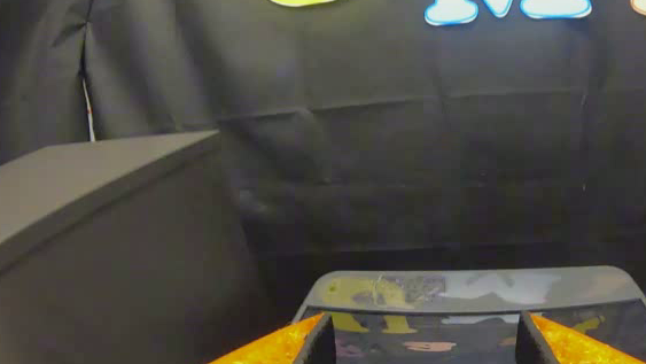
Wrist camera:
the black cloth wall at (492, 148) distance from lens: 28 inches.
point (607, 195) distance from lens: 26 inches.
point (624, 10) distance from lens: 20 inches.
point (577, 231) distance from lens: 28 inches.
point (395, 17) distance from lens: 28 inches.
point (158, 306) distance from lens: 10 inches.
